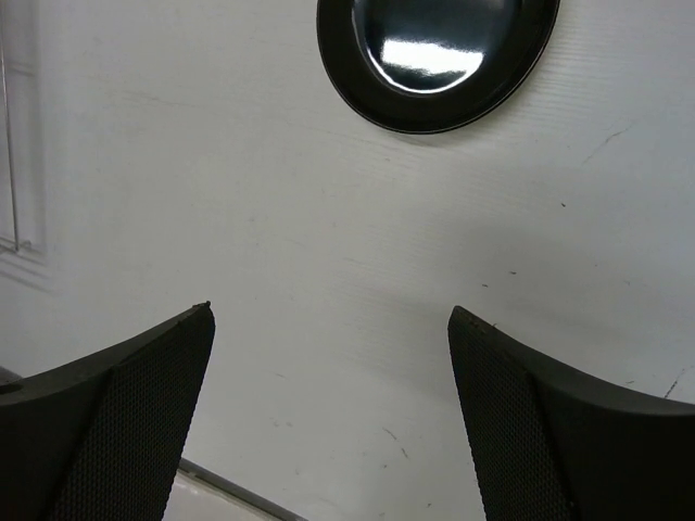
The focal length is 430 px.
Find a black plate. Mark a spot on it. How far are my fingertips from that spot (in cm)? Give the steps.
Where the fingertips would meet: at (329, 314), depth ~ 14.9 cm
Black plate: at (420, 65), depth ~ 27.9 cm
Forward = object depth - fingertip depth = 27.9 - 14.9 = 13.0 cm
Right of the fingertips ~ 5.4 cm
Down from the fingertips ~ -14.9 cm
Total distance = sqrt(forward**2 + right**2 + down**2) = sqrt(13.0**2 + 5.4**2 + (-14.9)**2) = 20.5 cm
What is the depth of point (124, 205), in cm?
42.4
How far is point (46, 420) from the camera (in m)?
0.067
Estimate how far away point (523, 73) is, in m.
0.249
